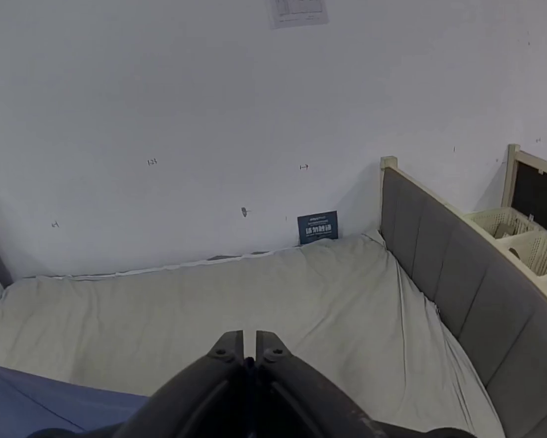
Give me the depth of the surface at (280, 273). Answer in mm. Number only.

1038

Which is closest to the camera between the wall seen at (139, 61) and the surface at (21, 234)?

wall seen at (139, 61)

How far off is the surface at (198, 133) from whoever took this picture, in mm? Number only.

1029

